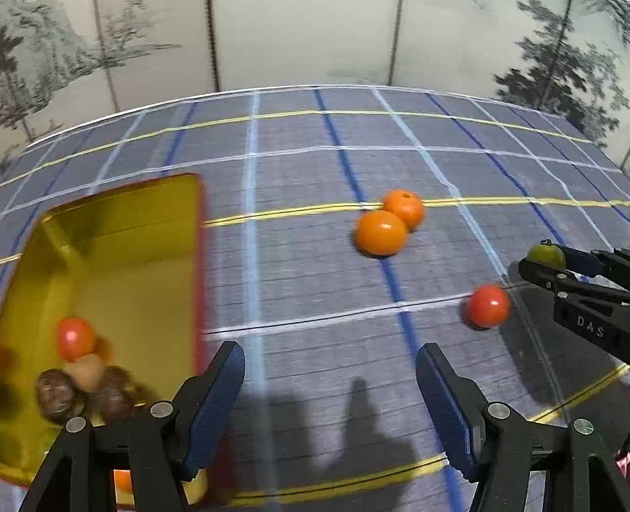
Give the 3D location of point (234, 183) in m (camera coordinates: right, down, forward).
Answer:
(-0.082, -0.073, 0.307)

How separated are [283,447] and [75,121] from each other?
1.351m

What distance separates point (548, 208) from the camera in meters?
0.299

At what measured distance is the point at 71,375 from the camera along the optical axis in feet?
0.504

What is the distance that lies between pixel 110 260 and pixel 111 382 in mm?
136

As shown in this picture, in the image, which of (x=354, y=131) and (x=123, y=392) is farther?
(x=354, y=131)

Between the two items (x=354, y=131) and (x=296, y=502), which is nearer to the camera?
(x=296, y=502)

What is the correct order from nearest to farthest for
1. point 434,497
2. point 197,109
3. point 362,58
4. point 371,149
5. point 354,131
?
point 434,497, point 371,149, point 354,131, point 197,109, point 362,58

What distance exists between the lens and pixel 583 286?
0.143 metres

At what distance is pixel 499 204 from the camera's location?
0.972 ft

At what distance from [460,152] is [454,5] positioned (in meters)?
0.616

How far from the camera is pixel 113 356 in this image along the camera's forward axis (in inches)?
7.18

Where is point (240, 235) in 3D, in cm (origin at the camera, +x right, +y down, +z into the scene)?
(-6.2, -1.7, 26.0)

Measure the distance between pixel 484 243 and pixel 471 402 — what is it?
0.726 ft

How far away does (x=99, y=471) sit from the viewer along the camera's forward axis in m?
0.054

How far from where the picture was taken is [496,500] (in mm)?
40

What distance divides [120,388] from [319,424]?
0.116 meters

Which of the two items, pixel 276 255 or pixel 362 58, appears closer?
pixel 276 255

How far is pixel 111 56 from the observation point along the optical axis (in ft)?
2.432

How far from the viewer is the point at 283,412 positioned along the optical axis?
16.7 cm

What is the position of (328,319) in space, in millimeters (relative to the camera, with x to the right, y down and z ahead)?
(9, 43, 209)

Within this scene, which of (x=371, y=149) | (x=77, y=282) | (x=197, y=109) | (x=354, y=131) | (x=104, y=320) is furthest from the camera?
(x=197, y=109)

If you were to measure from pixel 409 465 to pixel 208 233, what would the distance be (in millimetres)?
232
